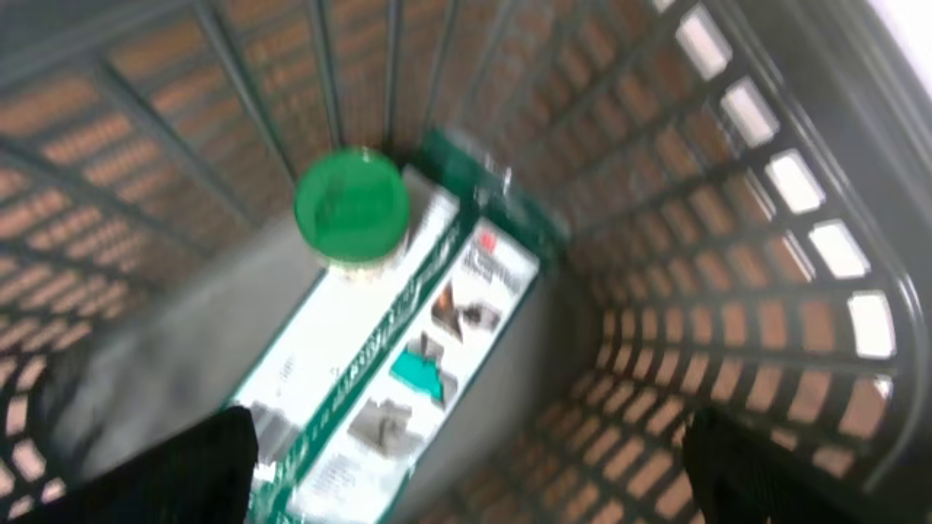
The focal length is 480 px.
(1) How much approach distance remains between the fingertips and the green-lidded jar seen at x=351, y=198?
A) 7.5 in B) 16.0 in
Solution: A
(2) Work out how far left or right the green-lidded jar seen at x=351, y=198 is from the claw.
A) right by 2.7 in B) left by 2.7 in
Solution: B
